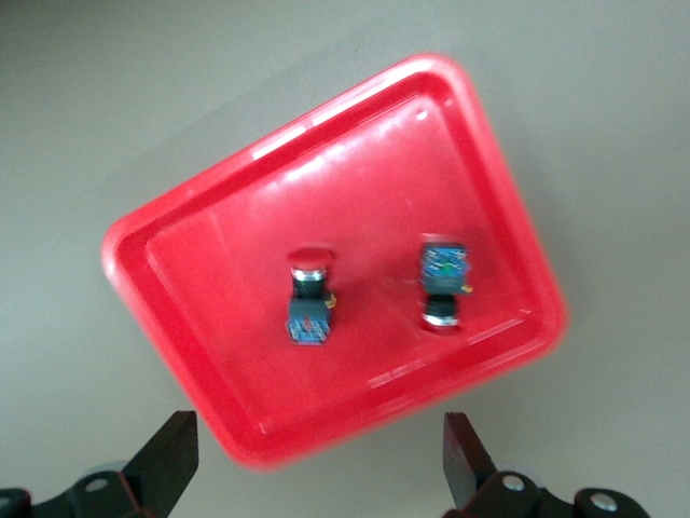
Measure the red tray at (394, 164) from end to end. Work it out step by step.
Real size ≈ 32.7 cm
Opposite edges: (171, 368), (514, 186)
Size in pixels = sqrt((514 - 171)^2 + (368 - 186)^2) = 388 px
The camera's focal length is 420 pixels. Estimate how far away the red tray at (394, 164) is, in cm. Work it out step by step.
Depth = focal length * real size / size in pixels = 420 * 32.7 / 388 = 35.4 cm
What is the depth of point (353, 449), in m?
0.42
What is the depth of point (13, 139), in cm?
36.1
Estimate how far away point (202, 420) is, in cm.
41.8
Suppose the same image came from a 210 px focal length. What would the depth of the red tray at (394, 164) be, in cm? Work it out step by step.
Depth = focal length * real size / size in pixels = 210 * 32.7 / 388 = 17.7 cm
